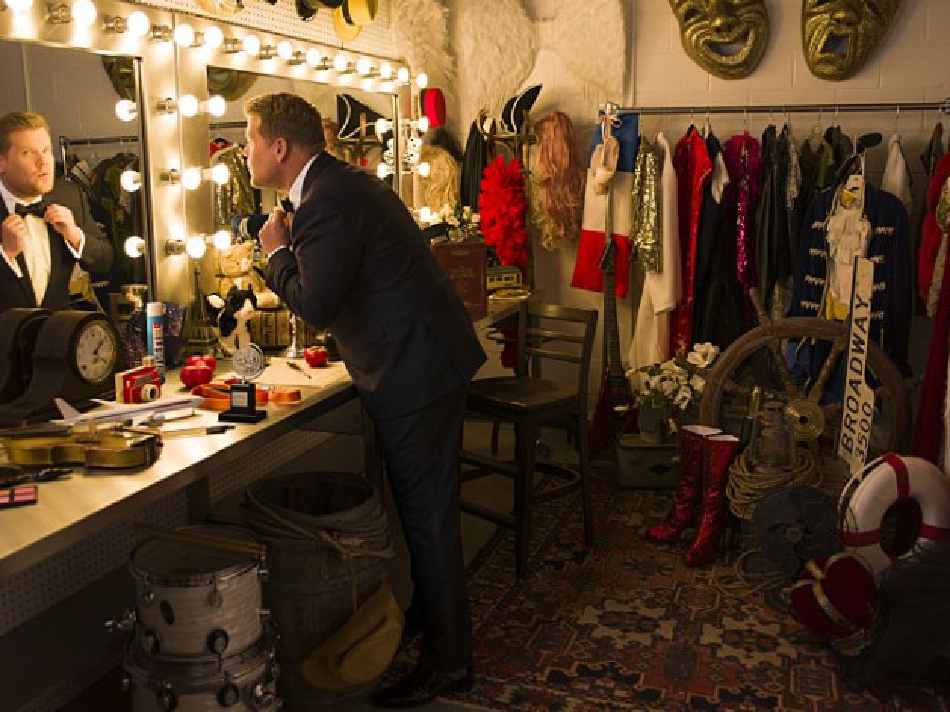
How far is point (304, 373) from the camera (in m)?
3.00
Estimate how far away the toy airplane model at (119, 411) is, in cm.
246.9
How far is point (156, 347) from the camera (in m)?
2.87
